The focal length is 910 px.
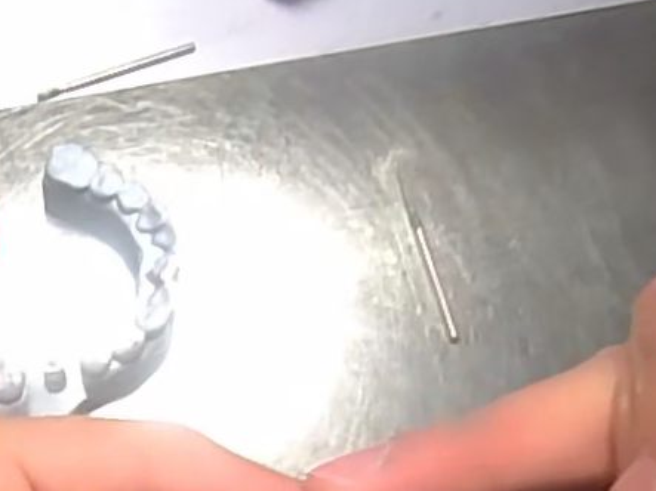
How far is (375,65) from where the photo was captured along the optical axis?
256mm

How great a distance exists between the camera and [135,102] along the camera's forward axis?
0.770 feet

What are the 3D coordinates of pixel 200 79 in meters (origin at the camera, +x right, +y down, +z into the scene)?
(-0.034, -0.044, 0.241)

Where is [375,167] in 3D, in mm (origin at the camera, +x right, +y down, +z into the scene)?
(10, -20, 243)

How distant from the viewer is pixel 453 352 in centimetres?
22.9

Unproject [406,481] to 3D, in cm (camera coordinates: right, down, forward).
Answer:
(1.0, 3.5, 14.2)

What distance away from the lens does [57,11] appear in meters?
0.244

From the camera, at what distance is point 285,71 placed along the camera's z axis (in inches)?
9.73

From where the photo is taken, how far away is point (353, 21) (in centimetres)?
25.7

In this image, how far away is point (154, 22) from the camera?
0.248 meters

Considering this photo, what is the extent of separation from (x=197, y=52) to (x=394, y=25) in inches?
2.12

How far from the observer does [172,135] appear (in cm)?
23.3

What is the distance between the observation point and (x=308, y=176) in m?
0.237
